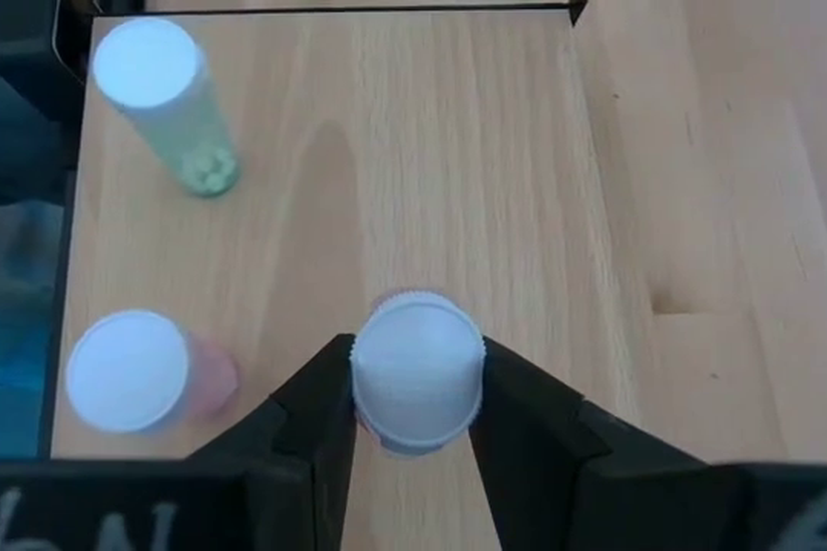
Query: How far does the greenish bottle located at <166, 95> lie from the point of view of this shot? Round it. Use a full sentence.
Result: In camera coordinates, the greenish bottle located at <166, 95> has a depth of 12 centimeters.
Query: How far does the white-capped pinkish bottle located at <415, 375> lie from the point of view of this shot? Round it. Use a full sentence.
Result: In camera coordinates, the white-capped pinkish bottle located at <415, 375> has a depth of 9 centimeters.
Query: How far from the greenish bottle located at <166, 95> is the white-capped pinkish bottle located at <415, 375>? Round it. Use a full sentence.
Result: In the real scene, the white-capped pinkish bottle located at <415, 375> and the greenish bottle located at <166, 95> are separated by 9 centimeters, point to point.
